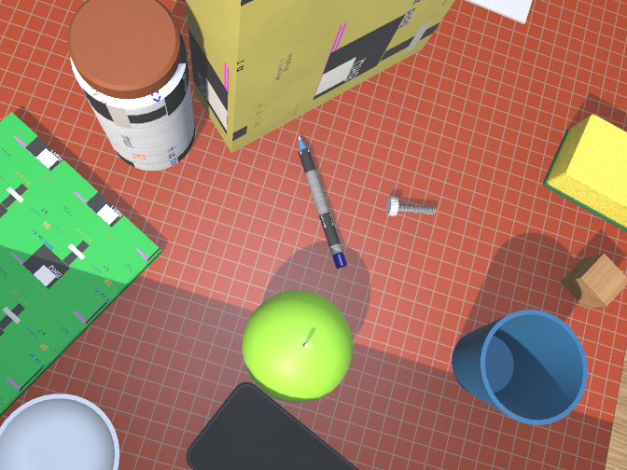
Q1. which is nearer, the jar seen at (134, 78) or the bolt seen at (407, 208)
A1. jar

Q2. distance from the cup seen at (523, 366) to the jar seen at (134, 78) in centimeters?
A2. 33.3

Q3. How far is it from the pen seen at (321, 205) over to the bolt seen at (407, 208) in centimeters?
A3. 6.6

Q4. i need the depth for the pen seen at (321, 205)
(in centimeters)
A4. 45.5

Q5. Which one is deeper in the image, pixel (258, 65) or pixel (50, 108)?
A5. pixel (50, 108)

